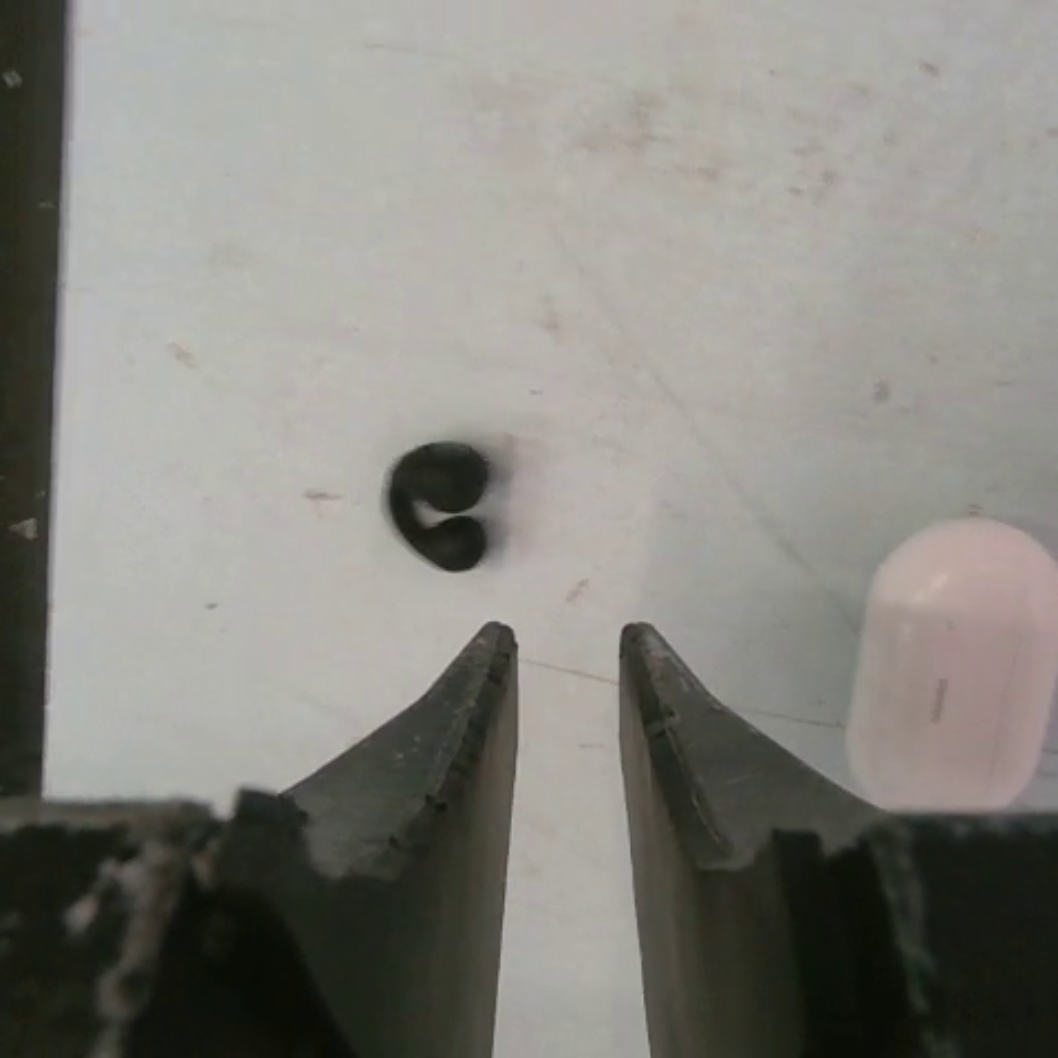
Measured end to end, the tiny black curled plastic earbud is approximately twenty-five millimetres.
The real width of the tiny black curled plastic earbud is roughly eighteen millimetres.
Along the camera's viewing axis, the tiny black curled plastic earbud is one hundred ninety-four millimetres out.
